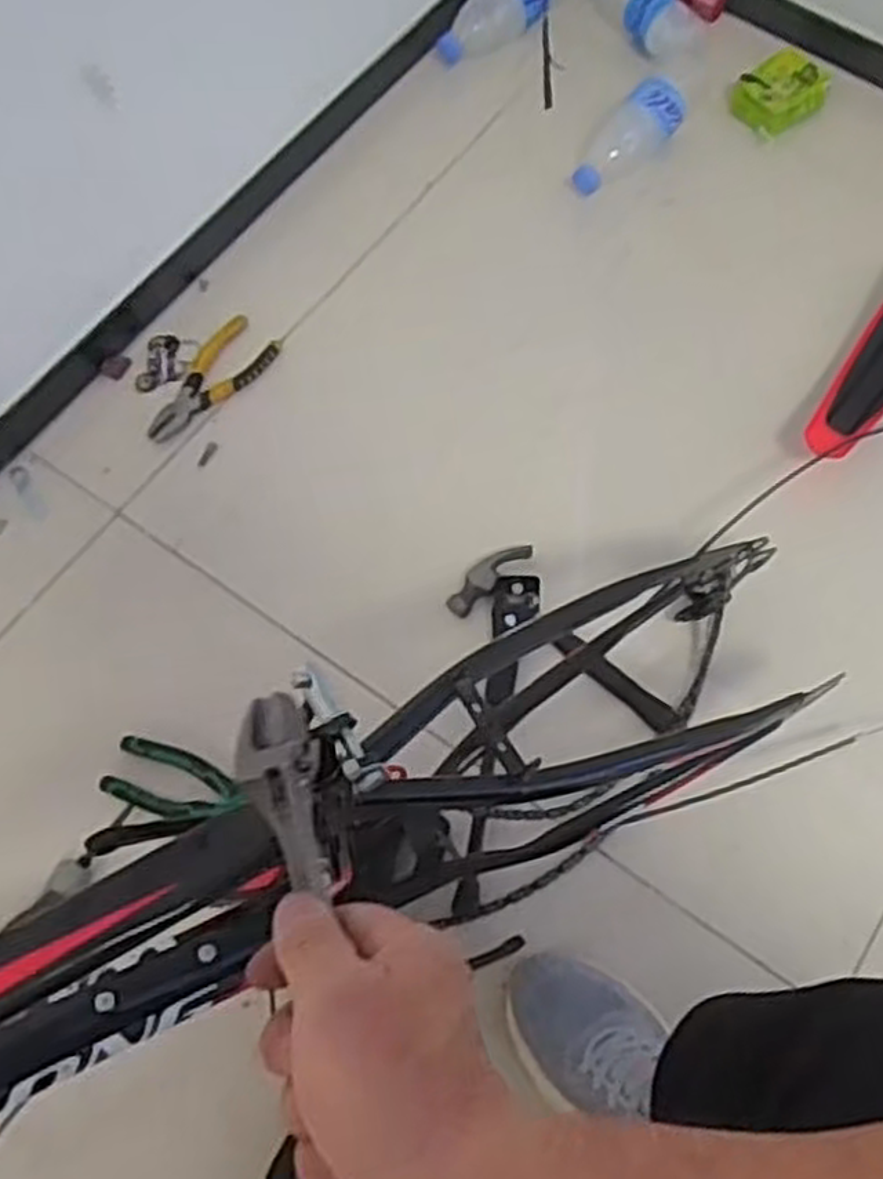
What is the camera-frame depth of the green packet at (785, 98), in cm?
117.3
